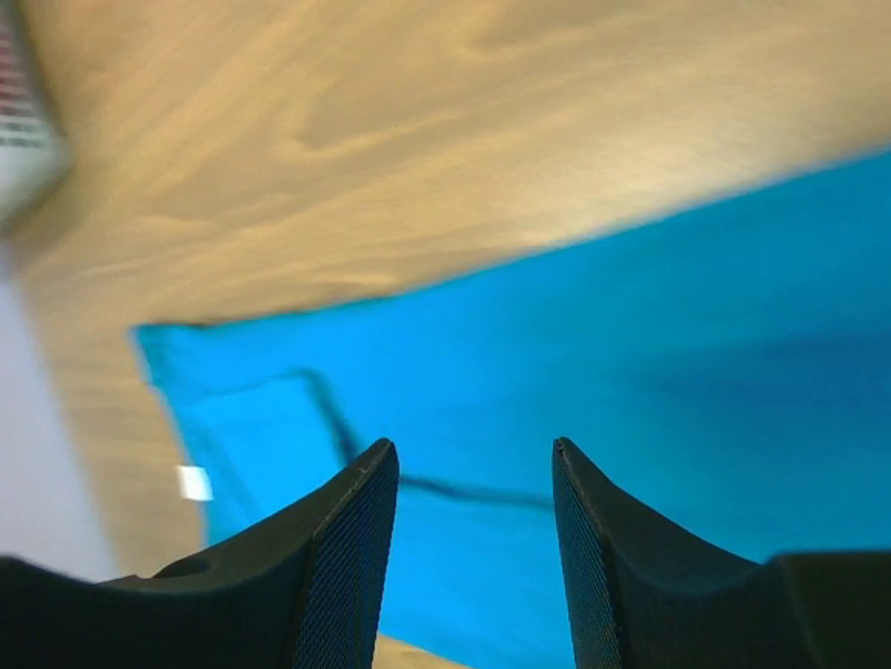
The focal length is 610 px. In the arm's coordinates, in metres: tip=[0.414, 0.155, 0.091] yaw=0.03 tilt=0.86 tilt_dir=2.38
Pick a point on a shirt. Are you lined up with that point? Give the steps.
Shirt: at (645, 354)
Spot straight below the gripper: (617, 377)
Offset right in the image ≈ 0.009 m
Offset up in the image ≈ 0.010 m
Image right, in the arm's axes = (cos(yaw), sin(yaw)) = (cos(0.03), sin(0.03)) = (1.000, 0.030)
Image up, in the arm's axes = (-sin(yaw), cos(yaw)) = (-0.030, 1.000)
Move = offset right × image right + offset up × image up = 0.009 × (1.000, 0.030) + 0.010 × (-0.030, 1.000) = (0.009, 0.010) m
Target = tip + move = (0.414, 0.155) + (0.009, 0.010) = (0.423, 0.165) m
Length of the move = √(0.009² + 0.010²) = 0.013 m
Lined up (within 0.02 m)? 0.013 < 0.02, so yes
